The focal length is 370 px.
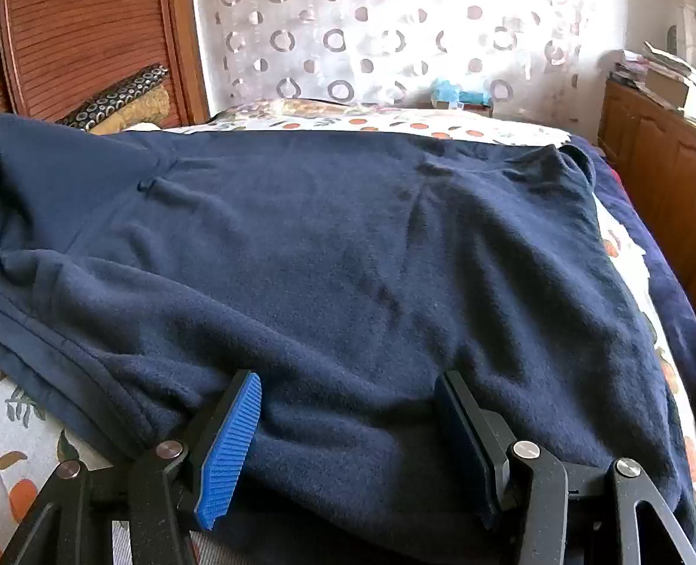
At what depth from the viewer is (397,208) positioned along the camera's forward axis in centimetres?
19.9

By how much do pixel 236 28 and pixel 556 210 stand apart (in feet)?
7.77

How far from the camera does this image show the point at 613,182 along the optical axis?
94.4 centimetres

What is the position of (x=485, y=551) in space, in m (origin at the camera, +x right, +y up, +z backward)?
(0.035, -0.067, -0.071)

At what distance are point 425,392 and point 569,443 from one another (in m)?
0.05

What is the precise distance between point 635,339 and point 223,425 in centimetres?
13.5

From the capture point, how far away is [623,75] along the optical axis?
1.39 m

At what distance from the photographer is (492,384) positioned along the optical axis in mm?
108

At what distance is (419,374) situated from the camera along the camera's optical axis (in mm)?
120

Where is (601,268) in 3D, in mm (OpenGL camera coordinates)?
(112, 7, -139)

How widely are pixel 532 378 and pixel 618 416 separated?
0.03 meters

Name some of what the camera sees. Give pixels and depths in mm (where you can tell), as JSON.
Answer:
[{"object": "wooden wardrobe", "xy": [71, 0]}, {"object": "garment", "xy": [350, 249], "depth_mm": 172}]

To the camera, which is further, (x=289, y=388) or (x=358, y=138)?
(x=358, y=138)

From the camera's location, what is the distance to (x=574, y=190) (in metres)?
0.18

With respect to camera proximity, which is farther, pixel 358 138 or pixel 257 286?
pixel 358 138

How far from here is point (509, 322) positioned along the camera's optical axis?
0.411 feet

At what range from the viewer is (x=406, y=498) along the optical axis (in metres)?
0.09

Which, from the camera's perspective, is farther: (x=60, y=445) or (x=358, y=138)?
(x=358, y=138)
